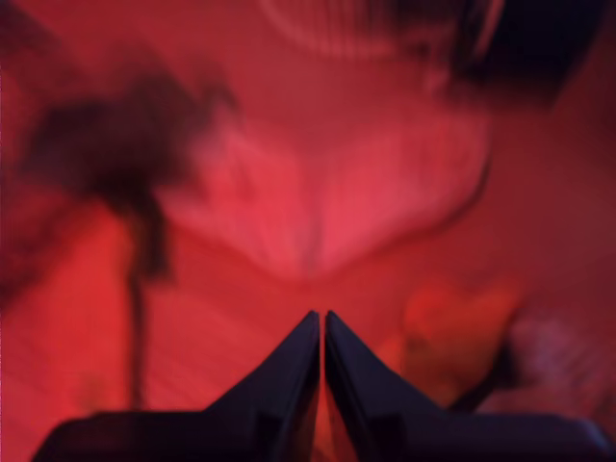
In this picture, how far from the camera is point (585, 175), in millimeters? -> 333 mm
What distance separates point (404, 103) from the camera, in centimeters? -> 36.3 cm
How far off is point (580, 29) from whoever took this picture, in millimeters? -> 376 mm
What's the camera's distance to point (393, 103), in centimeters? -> 36.3 cm
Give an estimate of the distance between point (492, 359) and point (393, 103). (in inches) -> 8.4 in
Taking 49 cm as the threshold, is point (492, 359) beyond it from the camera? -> No
